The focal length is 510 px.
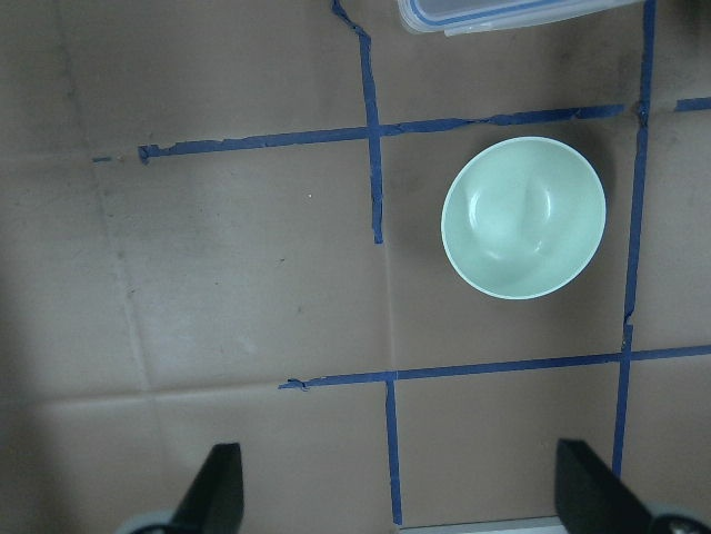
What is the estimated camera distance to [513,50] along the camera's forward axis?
0.432m

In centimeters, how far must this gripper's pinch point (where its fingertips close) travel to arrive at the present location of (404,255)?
32.9

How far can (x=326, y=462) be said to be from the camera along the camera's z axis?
0.544 metres

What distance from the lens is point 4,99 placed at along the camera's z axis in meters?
0.435

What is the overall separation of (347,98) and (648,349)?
0.382m

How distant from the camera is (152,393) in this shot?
1.698 ft

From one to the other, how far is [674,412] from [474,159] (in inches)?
14.10

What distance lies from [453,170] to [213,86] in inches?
8.65

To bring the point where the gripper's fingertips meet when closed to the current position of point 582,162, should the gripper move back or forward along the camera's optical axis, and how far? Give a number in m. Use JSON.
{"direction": "forward", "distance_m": 0.246}

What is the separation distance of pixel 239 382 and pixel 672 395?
0.443 metres

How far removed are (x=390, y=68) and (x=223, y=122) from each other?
0.150m

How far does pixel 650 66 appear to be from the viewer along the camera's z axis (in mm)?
436

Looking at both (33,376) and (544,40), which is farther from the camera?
(33,376)

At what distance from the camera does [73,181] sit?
1.495 ft

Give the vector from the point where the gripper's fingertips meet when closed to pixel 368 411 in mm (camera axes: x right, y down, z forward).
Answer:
(-5, 91, 367)

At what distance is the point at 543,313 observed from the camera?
499 millimetres

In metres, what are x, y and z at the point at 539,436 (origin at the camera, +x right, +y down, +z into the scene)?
(0.186, 0.182, 0.539)

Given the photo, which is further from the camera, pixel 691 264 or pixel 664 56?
pixel 691 264

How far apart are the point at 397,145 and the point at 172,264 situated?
23.4cm

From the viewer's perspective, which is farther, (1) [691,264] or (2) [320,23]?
(1) [691,264]

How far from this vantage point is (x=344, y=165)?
456 mm

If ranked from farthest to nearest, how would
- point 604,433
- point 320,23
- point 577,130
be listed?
point 604,433
point 577,130
point 320,23

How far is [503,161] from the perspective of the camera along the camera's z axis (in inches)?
17.31

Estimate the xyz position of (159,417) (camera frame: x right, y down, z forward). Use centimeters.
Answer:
(-20.8, 15.8, 52.6)

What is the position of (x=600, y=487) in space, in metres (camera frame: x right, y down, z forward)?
(0.055, 0.052, 0.119)

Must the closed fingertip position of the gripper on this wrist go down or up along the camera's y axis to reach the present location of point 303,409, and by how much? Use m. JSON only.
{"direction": "down", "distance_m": 0.090}

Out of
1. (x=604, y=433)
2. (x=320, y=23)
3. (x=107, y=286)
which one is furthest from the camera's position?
(x=604, y=433)
